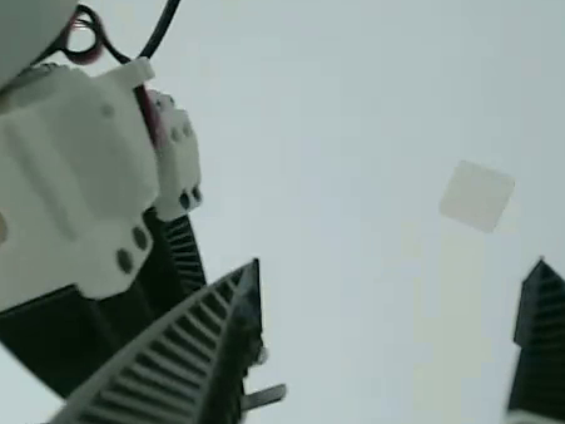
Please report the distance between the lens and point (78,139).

Somewhere near 0.14 metres.

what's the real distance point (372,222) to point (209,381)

The distance is about 0.49 metres.

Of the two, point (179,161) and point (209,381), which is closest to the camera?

Point (209,381) is closer to the camera.

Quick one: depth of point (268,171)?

It's roughly 0.63 metres from the lens.

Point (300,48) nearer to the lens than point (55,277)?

no

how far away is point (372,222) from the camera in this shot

0.58 metres from the camera.

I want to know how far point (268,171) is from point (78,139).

About 0.49 metres, straight-line.

